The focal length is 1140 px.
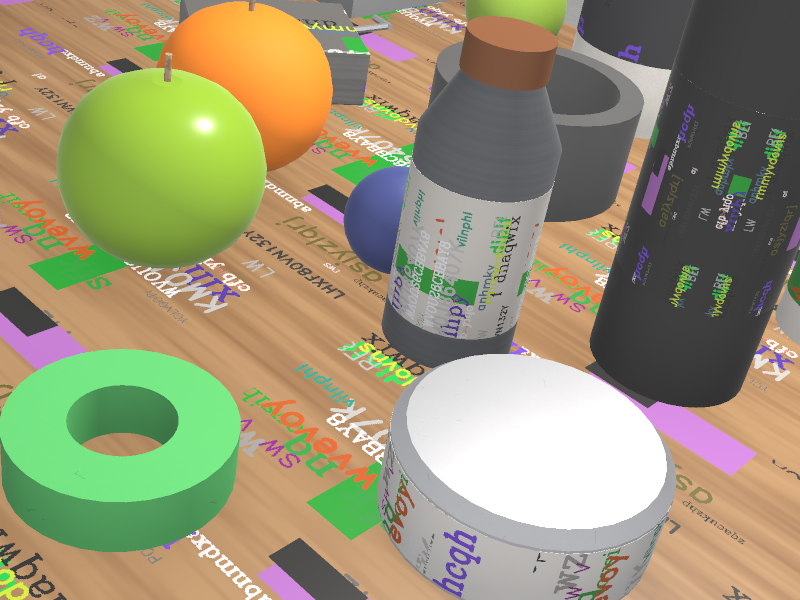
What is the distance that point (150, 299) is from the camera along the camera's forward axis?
16.44 inches

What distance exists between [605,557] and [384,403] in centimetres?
10.8

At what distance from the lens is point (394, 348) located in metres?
0.416

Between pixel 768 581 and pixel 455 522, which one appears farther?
pixel 768 581

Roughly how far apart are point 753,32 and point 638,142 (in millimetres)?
265

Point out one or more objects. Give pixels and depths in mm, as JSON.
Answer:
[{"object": "can", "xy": [523, 481], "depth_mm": 313}, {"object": "hex key", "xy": [375, 27], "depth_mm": 682}]

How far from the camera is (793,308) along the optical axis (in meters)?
0.462

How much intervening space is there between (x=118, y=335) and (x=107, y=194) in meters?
0.049

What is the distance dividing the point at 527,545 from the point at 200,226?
17.3cm

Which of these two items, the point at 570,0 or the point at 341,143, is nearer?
the point at 341,143

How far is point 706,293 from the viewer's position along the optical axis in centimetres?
38.8

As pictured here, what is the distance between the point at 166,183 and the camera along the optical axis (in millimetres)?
391

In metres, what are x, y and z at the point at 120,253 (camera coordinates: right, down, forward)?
(-0.101, -0.017, 0.412)

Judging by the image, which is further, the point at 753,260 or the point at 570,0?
the point at 570,0

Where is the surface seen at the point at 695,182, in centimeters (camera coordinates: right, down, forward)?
(9.7, -3.8, 37.2)

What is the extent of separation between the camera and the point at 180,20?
60.5cm

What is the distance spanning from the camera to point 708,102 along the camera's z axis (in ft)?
1.181

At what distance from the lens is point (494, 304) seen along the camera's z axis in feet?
1.300
